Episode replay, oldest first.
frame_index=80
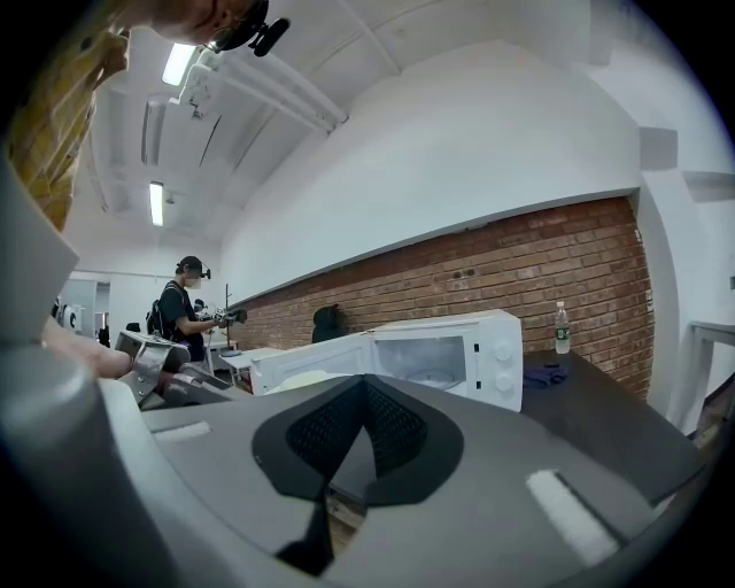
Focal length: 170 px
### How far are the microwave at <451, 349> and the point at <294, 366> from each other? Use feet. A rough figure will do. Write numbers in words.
two feet

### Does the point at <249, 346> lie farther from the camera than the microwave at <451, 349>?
yes

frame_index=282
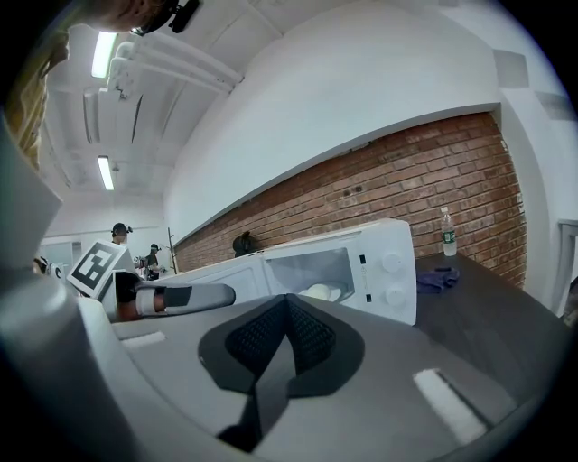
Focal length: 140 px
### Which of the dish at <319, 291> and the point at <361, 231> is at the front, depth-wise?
the point at <361, 231>

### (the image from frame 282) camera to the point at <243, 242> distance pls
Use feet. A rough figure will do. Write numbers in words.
four feet

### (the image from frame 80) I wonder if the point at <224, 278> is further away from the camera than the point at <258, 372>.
yes

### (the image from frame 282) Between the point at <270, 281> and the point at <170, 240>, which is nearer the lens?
the point at <270, 281>

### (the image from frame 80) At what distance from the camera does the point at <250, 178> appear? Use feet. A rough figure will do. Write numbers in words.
seven feet

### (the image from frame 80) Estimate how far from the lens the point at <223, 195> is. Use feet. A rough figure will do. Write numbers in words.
seven feet

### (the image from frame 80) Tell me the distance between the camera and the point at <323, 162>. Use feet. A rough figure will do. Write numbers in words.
four feet

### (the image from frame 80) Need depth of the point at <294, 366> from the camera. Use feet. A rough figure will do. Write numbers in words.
one foot

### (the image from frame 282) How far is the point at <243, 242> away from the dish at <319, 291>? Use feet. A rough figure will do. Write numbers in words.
three feet

